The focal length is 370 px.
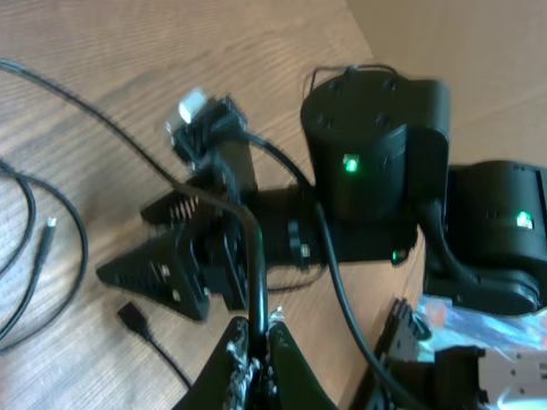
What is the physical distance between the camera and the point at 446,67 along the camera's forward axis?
2.619 feet

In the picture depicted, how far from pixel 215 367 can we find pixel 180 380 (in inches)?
12.20

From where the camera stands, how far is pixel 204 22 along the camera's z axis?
0.479 metres

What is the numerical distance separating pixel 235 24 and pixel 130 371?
0.457 meters

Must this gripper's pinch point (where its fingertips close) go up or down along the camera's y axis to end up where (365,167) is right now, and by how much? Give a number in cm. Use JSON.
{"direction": "up", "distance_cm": 5.1}

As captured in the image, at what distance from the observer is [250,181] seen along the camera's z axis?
25.9cm

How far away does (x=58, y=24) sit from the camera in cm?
33.7

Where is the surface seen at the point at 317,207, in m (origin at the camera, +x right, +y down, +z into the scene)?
(0.026, 0.002, 0.224)

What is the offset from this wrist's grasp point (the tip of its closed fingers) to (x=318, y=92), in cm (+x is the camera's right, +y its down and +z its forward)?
(2.6, -9.1, 9.4)

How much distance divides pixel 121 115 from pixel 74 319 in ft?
0.635

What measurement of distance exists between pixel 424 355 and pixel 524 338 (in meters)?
0.600

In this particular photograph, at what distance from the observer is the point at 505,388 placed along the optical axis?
371mm

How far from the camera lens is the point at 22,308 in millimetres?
262

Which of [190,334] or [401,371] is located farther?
[401,371]

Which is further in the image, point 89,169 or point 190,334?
point 190,334

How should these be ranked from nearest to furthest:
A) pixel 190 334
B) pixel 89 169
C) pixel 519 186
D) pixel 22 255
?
1. pixel 519 186
2. pixel 22 255
3. pixel 89 169
4. pixel 190 334

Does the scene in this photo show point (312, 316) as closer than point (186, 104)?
No

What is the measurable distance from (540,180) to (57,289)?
34.0 cm

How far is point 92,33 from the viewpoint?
0.359 meters

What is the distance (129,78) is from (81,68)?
1.88 inches

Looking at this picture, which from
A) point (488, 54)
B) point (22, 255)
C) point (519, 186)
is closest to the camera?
point (519, 186)

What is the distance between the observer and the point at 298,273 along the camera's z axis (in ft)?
1.591

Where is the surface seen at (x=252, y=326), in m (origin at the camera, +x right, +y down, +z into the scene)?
(-0.005, 0.029, 0.087)

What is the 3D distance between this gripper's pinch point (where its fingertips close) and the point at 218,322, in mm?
303

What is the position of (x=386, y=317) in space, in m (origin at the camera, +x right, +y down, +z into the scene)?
(0.185, 0.184, 0.609)

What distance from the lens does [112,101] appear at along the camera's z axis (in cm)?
35.7

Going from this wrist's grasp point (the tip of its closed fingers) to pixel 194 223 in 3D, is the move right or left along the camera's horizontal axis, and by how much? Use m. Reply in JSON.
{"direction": "left", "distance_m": 0.044}
